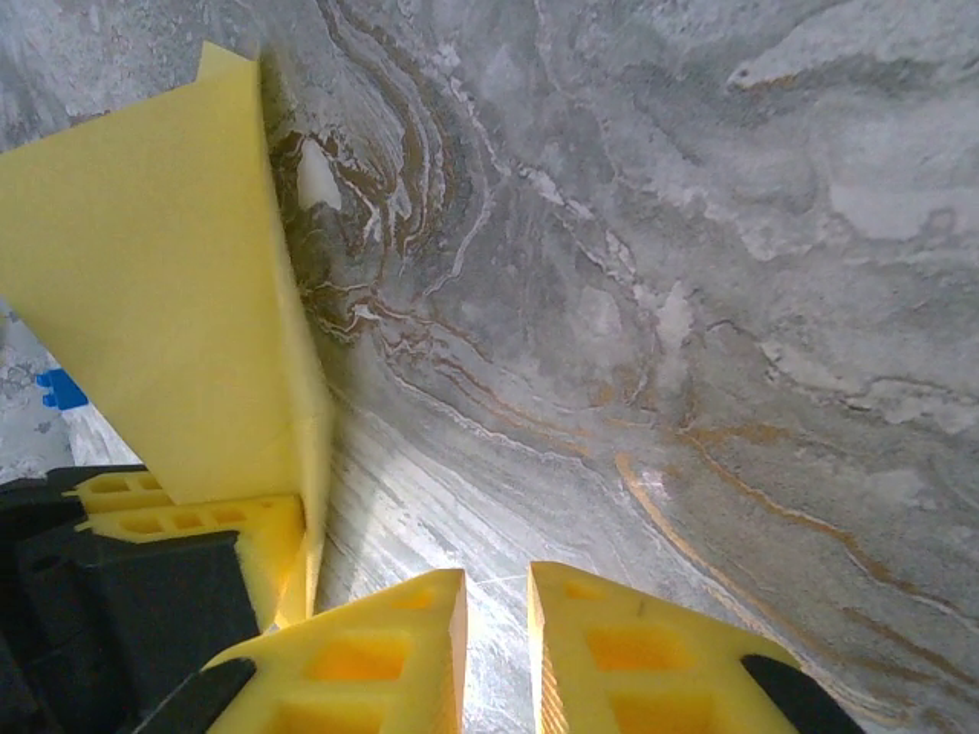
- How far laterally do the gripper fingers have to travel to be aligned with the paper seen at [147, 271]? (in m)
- 0.095 meters to the left
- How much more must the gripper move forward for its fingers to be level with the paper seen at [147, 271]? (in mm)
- 89 millimeters
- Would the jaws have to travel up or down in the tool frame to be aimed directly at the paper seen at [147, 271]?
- up
